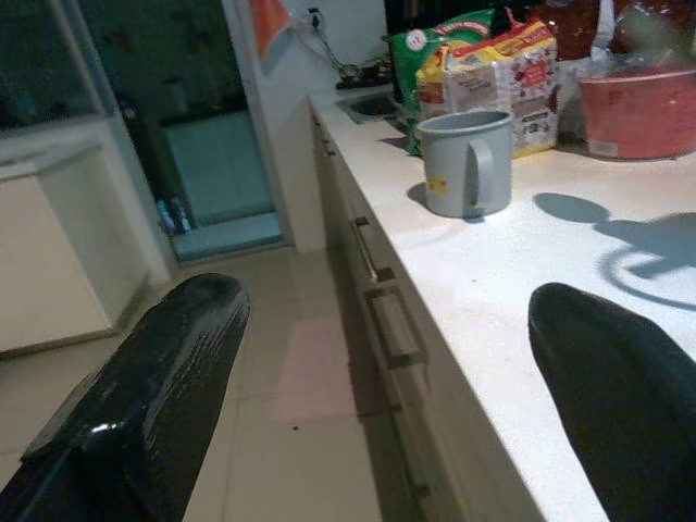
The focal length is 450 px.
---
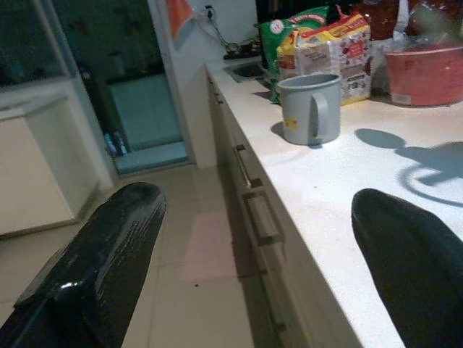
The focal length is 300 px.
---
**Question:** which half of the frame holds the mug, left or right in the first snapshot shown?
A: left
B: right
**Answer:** B

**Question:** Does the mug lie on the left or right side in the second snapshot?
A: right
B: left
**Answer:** A

